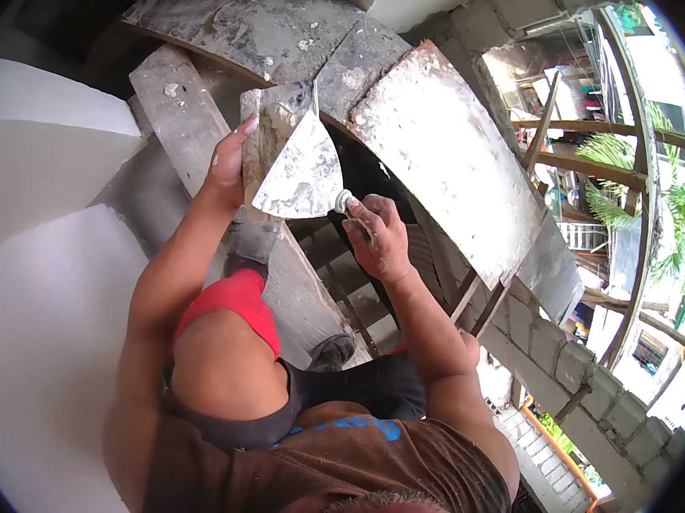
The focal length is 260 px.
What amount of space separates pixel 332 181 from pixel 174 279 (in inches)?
9.69

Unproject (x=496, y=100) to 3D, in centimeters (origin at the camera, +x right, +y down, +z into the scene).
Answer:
(56.1, -54.9, 69.8)

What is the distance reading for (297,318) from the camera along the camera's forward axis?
0.700m

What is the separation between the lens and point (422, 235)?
195.6 centimetres

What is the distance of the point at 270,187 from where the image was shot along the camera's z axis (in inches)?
11.27

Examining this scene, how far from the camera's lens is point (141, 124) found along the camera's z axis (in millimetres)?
444

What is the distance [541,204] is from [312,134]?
0.894 meters

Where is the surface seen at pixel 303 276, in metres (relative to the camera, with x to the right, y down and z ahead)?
(-0.100, 0.052, 0.664)

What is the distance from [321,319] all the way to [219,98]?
25.51 inches

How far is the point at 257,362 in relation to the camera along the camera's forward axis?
0.667 feet

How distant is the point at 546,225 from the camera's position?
2.582 ft

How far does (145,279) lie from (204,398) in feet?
0.698

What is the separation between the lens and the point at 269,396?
18.9 cm

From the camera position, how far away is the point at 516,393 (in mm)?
2809

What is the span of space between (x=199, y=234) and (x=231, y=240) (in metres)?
0.235

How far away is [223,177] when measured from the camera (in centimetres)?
31.0

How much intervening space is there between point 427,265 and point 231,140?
194.1 cm

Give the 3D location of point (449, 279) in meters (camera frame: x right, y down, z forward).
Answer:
(0.883, 0.187, 2.046)
